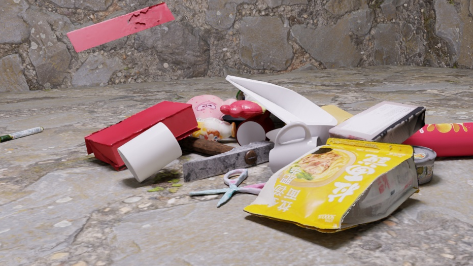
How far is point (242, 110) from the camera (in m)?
1.119
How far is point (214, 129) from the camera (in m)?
1.103
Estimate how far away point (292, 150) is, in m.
0.791
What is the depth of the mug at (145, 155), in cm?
86.8
